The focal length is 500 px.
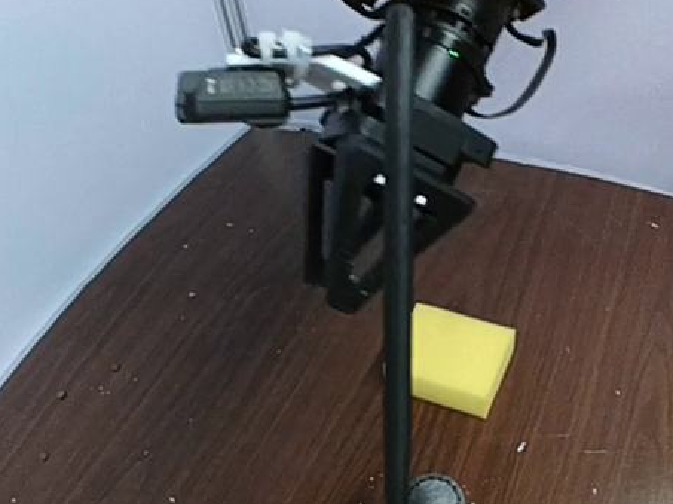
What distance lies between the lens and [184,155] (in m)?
0.72

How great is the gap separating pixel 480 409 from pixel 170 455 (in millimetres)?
255

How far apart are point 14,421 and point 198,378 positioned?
22.5 centimetres

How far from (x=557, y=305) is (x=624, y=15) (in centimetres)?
34.4

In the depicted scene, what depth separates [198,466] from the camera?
0.37m

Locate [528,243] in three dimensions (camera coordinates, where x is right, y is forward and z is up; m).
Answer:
(0.194, 0.484, 0.011)

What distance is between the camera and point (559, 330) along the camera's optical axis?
397 millimetres

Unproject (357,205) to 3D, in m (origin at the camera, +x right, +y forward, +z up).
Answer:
(0.009, 0.215, 0.020)

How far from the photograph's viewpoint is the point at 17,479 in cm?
38.1

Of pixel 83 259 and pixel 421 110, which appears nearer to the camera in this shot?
pixel 421 110

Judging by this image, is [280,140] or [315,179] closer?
[315,179]

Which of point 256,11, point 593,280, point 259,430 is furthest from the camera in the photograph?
point 256,11

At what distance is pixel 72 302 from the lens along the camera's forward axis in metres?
0.56

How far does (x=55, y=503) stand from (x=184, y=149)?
51.0 cm

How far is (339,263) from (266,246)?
0.34 m

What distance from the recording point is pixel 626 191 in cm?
51.8

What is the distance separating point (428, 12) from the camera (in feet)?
0.76

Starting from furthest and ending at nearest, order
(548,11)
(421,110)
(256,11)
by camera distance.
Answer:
(256,11), (548,11), (421,110)

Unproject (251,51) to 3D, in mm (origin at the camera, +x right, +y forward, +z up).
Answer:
(-39, 214, 91)

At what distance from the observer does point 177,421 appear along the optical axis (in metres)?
0.40

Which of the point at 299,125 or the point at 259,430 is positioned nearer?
the point at 259,430

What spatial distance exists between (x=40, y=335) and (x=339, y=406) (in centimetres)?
38.3

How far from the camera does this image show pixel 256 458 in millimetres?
364
